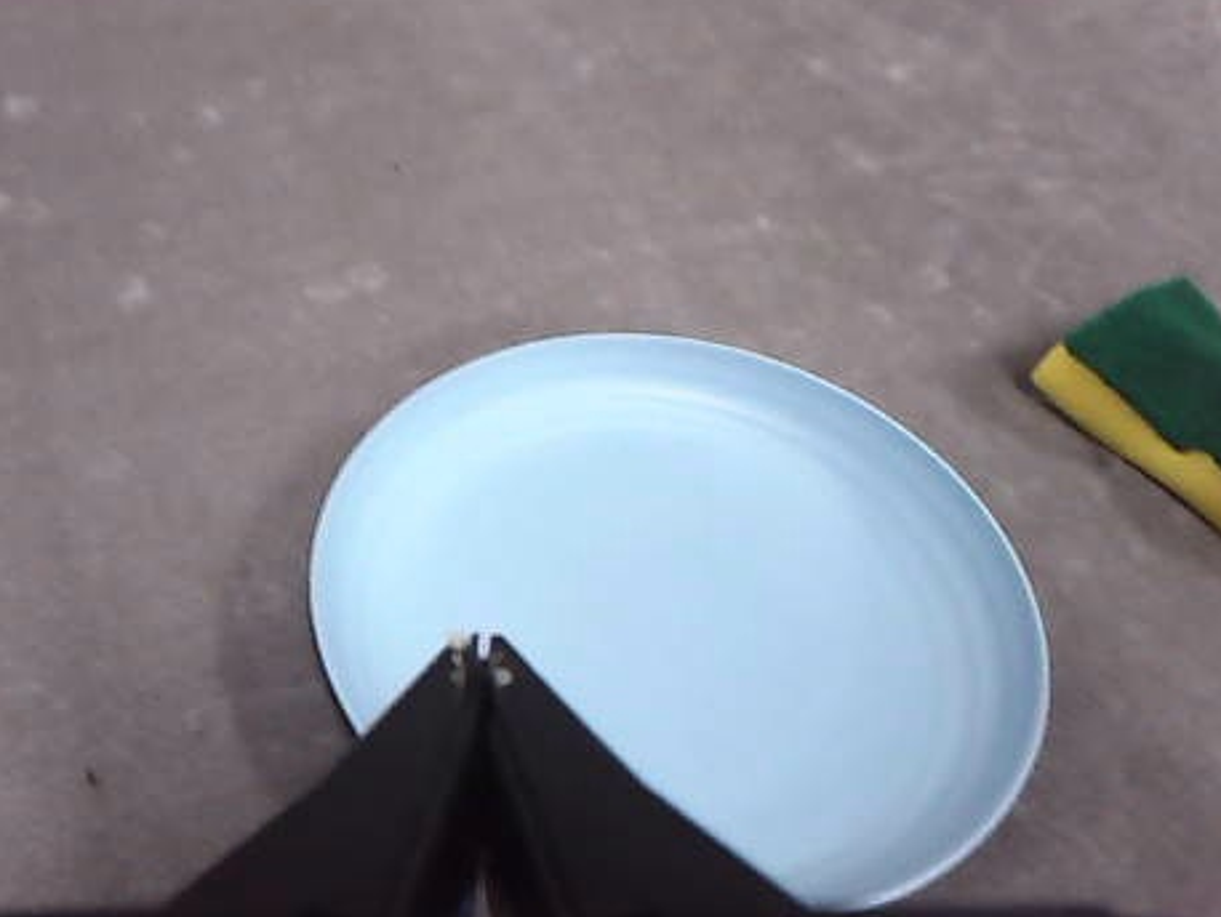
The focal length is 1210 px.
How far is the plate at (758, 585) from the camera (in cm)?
33.5
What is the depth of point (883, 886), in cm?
29.3
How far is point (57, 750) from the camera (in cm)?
32.2
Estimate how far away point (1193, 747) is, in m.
0.348
